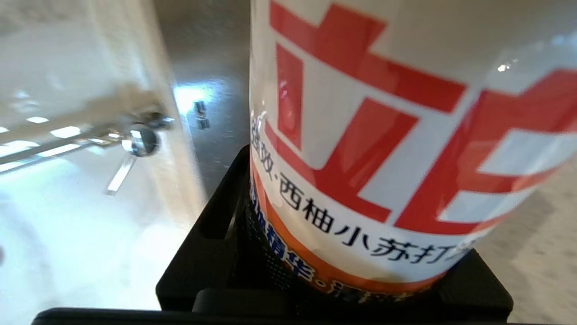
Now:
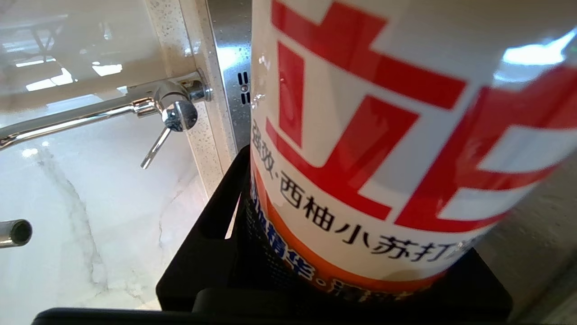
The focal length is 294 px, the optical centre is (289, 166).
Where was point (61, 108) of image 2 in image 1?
[17, 147]
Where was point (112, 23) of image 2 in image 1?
[71, 64]
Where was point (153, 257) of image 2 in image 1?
[117, 300]
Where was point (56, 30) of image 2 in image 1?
[14, 73]
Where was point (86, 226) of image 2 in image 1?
[42, 272]
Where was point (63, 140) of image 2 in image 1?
[18, 181]
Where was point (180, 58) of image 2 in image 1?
[138, 93]
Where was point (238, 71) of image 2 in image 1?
[196, 100]
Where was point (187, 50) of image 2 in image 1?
[145, 87]
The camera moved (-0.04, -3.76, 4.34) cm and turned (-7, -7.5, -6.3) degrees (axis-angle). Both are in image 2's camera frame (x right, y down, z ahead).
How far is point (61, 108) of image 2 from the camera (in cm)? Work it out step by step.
In image 1: (17, 147)
Lens distortion: small
Corrected for the turn = (17, 147) rotated by (7, 7.5, 6.3) degrees = (82, 89)
Shift in x = 82 - 61 = 21 px
Pixels from centre = 82 - 289 = -207 px
Depth = (focal length * move right - pixels from centre * move ahead) / shift = (294 * (-0.04) - (-207) * 4.34) / 21 = (-11.76 - (-898.38)) / 21 = 886.62 / 21 = 42.2 cm
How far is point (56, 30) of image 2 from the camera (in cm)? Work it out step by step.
In image 1: (14, 73)
Lens distortion: small
Corrected for the turn = (14, 73) rotated by (7, 7.5, 6.3) degrees = (80, 17)
Shift in x = 80 - 56 = 24 px
Pixels from centre = 80 - 289 = -209 px
Depth = (focal length * move right - pixels from centre * move ahead) / shift = (294 * (-0.04) - (-209) * 4.34) / 24 = (-11.76 - (-907.06)) / 24 = 895.3 / 24 = 37.3 cm
